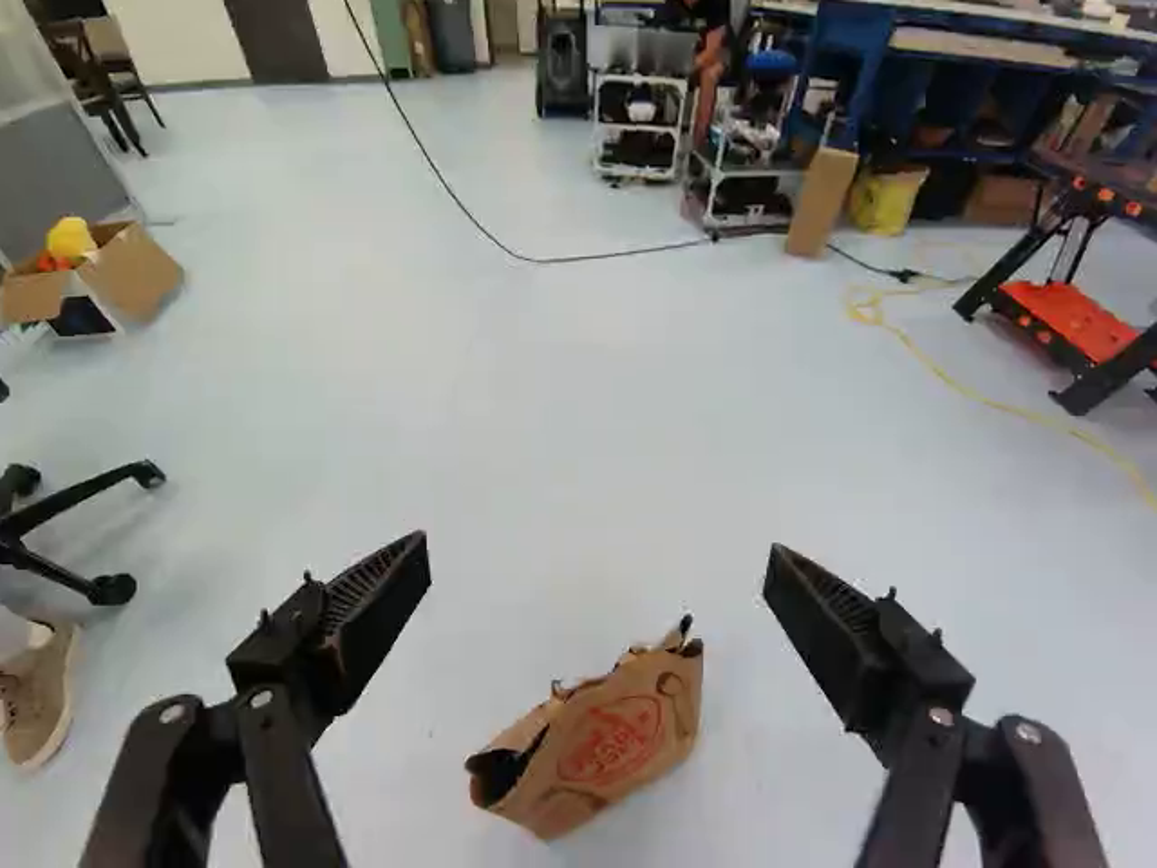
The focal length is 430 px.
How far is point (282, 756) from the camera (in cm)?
9.1
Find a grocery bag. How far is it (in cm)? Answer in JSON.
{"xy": [620, 735], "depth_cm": 66.5}
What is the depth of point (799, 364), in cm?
161.6
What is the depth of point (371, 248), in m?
2.219
